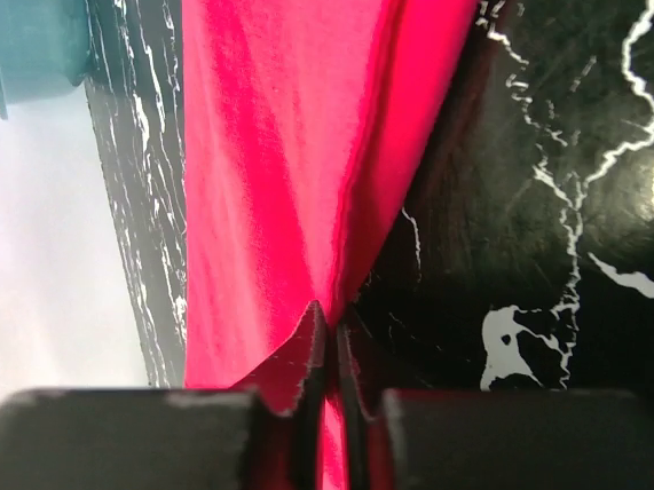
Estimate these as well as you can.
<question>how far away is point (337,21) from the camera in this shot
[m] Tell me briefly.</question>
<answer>Roughly 0.115 m.</answer>
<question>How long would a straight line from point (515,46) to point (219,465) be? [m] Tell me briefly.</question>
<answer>The distance is about 0.086 m.</answer>
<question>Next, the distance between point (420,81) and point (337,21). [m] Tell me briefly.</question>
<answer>Around 0.032 m.</answer>
